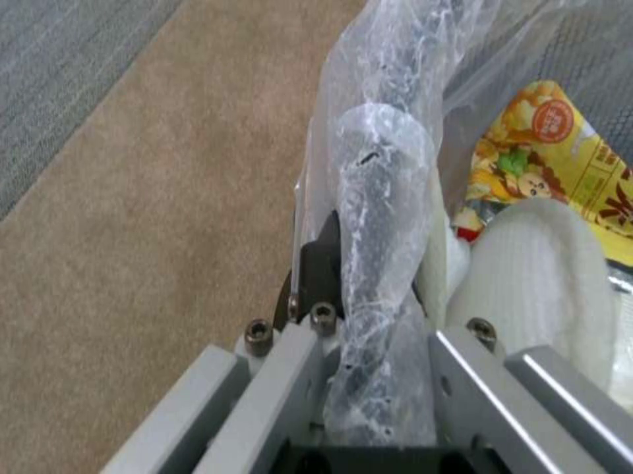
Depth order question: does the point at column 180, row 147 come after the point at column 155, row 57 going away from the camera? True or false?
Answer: false
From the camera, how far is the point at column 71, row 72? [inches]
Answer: 21.7 in
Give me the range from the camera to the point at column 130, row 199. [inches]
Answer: 18.1 in
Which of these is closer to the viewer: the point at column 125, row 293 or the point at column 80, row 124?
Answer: the point at column 125, row 293
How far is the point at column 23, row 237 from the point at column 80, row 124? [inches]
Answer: 6.4 in
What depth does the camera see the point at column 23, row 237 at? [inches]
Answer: 16.3 in
